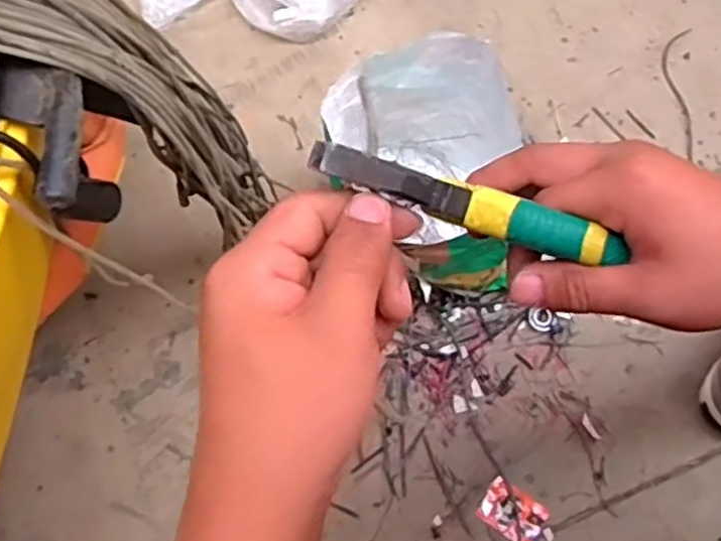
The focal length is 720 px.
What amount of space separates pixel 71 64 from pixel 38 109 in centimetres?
3.1

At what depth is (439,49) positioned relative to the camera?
0.743 metres

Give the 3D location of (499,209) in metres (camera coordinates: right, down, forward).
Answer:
(0.057, -0.025, 0.289)

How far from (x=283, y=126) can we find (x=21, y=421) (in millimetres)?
484

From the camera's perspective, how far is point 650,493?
82.0 centimetres

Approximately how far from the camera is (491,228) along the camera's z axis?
289mm

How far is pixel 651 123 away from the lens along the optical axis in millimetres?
948

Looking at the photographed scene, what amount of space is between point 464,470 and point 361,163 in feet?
2.142

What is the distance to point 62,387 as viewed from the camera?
2.974 feet

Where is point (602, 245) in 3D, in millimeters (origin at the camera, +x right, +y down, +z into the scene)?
(103, -11, 299)

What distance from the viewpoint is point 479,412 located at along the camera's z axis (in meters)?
0.864

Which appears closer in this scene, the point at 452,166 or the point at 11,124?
the point at 11,124

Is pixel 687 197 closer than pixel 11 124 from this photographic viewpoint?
Yes

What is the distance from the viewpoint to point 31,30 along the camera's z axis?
40.5 centimetres

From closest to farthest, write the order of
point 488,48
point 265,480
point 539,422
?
point 265,480
point 488,48
point 539,422

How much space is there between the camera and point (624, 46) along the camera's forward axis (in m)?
1.000

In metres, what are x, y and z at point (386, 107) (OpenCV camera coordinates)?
(0.034, -0.205, 0.889)

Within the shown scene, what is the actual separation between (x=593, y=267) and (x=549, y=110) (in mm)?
730

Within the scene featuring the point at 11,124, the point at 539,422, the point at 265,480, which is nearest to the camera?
the point at 265,480

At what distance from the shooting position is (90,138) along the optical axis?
78.6cm

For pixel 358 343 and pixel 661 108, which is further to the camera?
pixel 661 108

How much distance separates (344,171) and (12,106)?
25.2 cm

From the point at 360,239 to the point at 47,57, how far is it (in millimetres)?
252
